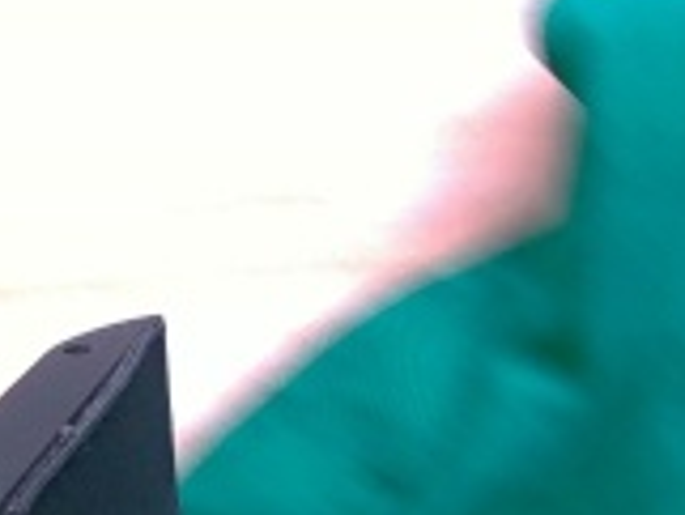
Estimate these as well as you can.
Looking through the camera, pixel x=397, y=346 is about 148 mm away.
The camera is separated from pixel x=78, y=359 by 86 mm.
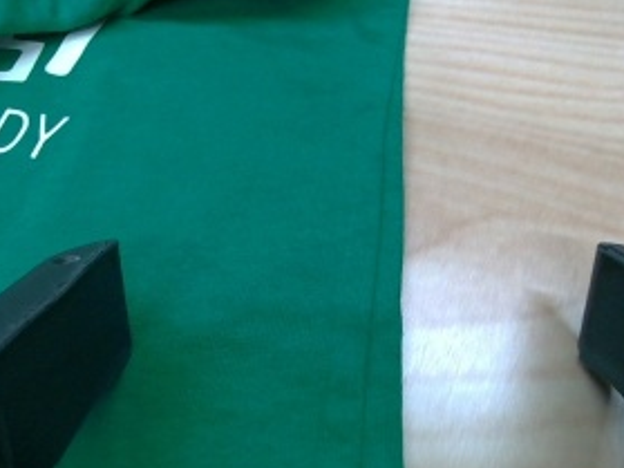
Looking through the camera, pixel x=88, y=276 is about 73 mm away.
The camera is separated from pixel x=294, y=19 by 140 mm.
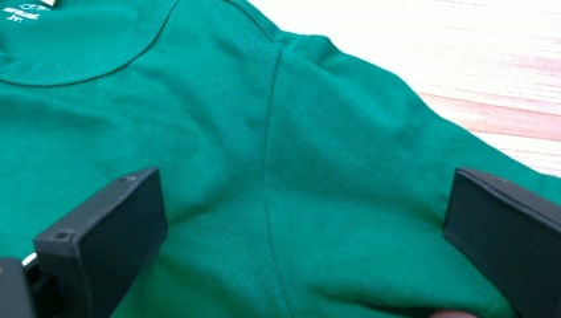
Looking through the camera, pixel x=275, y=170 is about 100 mm away.
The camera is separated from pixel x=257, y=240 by 92 mm.
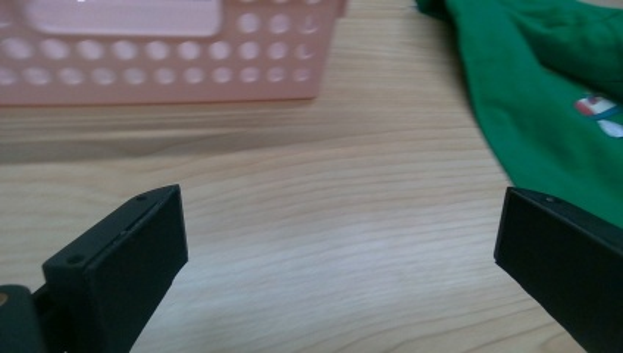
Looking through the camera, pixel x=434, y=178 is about 181 mm away.
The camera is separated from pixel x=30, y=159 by 156 mm.
